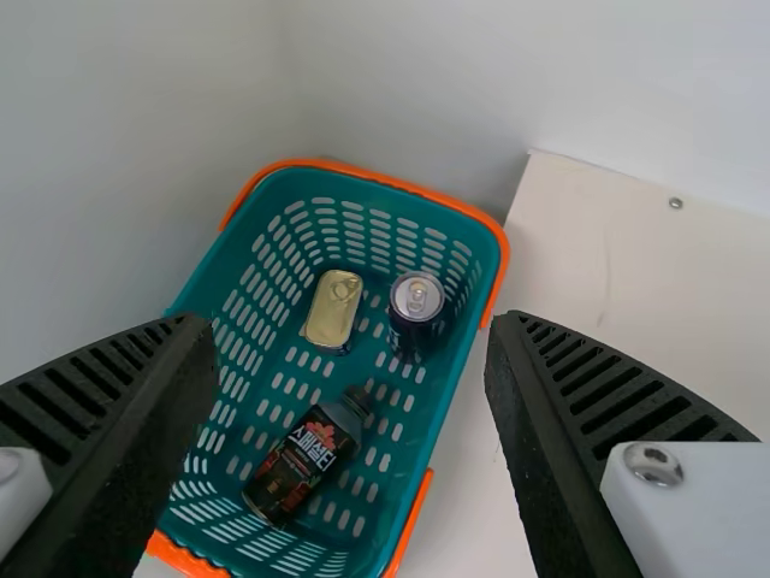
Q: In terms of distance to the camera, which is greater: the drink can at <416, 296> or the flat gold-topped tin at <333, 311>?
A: The flat gold-topped tin is the farther one.
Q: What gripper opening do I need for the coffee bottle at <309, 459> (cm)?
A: Close to 6.0 cm.
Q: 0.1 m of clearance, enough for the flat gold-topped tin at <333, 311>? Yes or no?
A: Yes.
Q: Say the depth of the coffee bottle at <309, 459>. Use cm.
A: It's about 48.3 cm away.
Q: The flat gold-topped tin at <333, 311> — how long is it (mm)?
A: close to 102 mm
